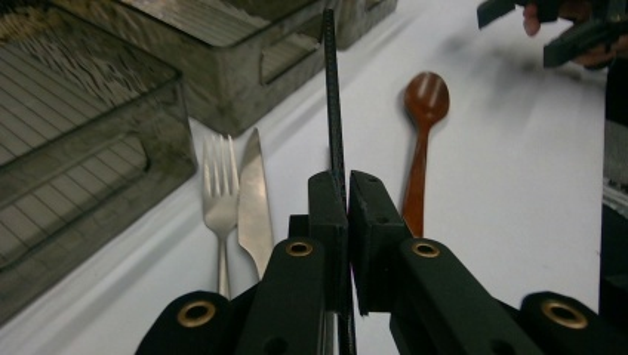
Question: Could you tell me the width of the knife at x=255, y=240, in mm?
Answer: around 18 millimetres

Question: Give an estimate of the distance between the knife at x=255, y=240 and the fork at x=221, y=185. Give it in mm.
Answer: around 50 millimetres

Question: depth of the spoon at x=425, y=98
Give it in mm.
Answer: around 282 millimetres

